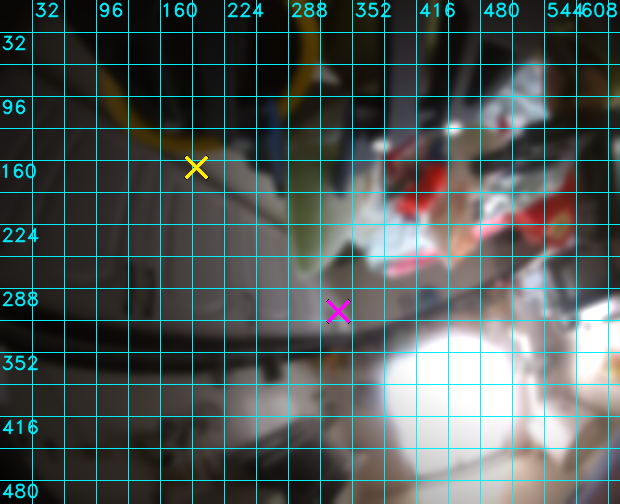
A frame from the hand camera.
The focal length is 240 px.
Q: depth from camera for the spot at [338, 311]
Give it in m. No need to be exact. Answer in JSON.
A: {"result_m": 1.60}
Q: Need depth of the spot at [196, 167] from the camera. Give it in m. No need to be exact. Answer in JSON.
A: {"result_m": 0.88}
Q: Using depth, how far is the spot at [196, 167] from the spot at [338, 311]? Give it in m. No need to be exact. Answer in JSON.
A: {"result_m": 1.25}
